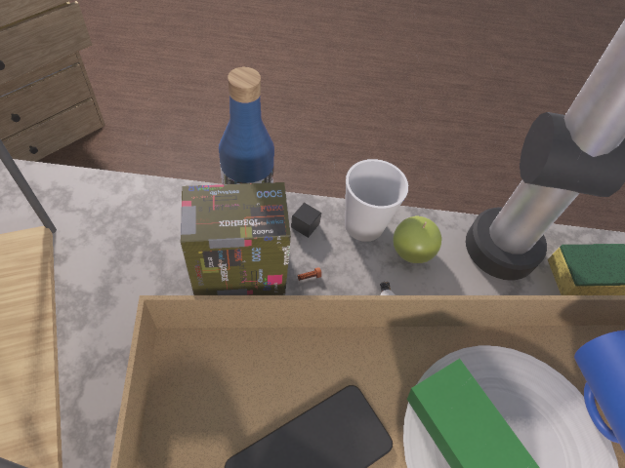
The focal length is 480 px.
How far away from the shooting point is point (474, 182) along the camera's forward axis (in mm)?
1970

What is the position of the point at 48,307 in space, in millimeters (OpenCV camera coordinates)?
(-292, 81, 535)

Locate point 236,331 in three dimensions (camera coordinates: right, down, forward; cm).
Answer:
(-8.6, 11.0, 54.9)

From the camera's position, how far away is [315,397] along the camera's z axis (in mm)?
516

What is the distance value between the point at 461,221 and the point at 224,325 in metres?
0.351

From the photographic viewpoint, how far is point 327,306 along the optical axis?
515 millimetres

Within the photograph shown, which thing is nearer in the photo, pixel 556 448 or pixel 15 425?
pixel 15 425

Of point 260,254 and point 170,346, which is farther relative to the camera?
point 170,346

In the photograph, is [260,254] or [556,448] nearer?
[260,254]

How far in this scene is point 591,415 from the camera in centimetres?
50.8

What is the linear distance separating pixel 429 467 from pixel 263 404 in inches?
6.97

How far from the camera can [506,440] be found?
43.1 centimetres

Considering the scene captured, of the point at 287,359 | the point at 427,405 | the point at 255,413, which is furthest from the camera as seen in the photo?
the point at 287,359

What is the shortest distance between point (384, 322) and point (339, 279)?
0.263 feet

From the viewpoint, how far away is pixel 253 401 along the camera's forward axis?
50.8 cm

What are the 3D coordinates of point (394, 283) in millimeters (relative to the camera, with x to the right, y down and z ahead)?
(102, 62, 605)

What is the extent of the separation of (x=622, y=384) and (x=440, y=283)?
222mm

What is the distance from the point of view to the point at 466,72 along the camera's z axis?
2369 millimetres

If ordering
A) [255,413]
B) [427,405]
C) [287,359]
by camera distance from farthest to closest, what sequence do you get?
[287,359]
[255,413]
[427,405]

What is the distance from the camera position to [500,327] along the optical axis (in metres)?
0.581

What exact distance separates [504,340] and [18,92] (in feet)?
5.530

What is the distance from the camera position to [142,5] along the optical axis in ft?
7.995

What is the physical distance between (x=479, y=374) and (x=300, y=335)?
0.665ft
